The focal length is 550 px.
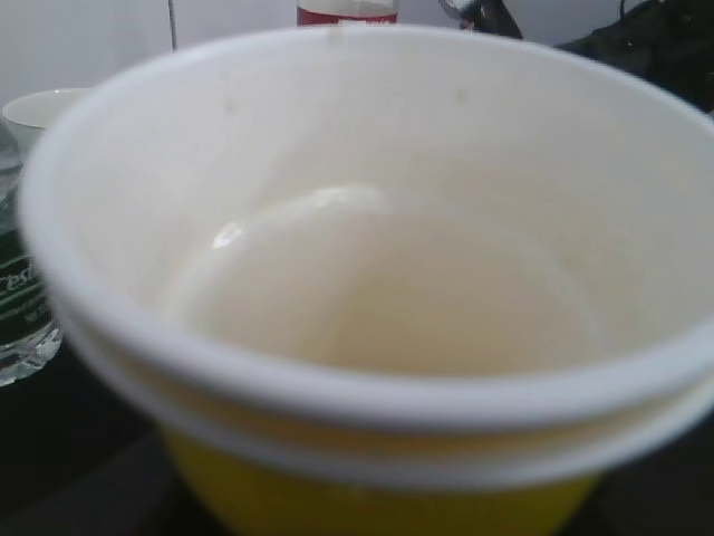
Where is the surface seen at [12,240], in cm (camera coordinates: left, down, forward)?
(14.5, -0.4, 23.3)

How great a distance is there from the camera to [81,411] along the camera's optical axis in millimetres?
247

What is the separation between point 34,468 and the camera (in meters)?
0.221

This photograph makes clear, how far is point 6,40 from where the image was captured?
383 mm

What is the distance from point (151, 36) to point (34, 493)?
387 millimetres

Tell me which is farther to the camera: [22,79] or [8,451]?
[22,79]

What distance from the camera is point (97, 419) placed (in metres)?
0.244

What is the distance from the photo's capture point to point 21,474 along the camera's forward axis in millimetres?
219

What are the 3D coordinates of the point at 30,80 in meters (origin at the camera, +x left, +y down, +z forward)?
(0.240, -0.124, 0.408)

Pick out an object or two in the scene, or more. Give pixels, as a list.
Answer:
- cup (368, 280)

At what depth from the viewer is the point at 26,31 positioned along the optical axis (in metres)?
0.392

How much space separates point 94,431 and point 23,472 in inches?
1.13

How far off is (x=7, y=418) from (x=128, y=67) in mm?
323

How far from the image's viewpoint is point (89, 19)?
428mm

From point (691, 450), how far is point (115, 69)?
0.473 meters

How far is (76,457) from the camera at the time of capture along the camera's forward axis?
22.7 centimetres
